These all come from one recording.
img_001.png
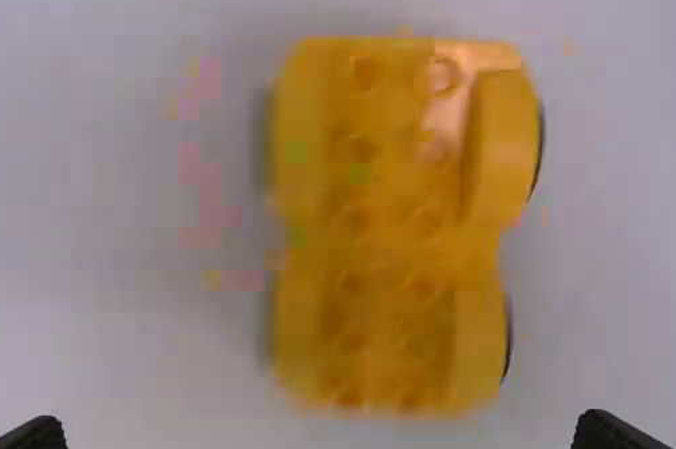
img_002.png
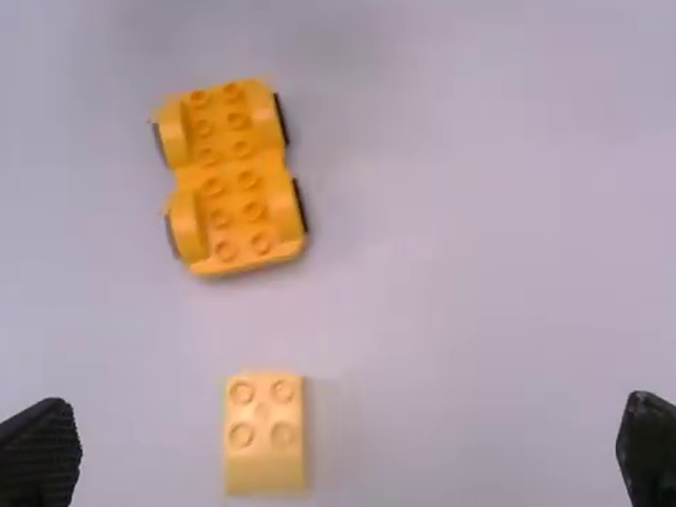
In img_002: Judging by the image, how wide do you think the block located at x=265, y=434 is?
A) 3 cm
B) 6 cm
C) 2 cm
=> A) 3 cm
